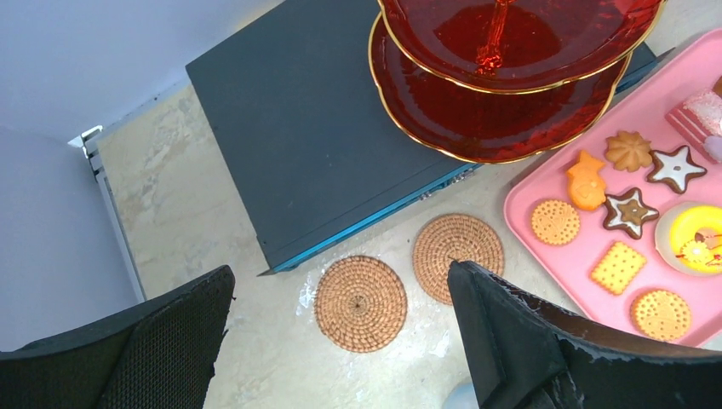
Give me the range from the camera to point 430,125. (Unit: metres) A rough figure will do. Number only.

0.35

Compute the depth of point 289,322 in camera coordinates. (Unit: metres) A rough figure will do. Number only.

0.43

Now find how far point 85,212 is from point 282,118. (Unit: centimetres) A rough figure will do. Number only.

34

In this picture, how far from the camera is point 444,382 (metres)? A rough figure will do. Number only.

0.39

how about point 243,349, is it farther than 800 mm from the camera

No.

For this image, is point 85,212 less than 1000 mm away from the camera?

Yes.

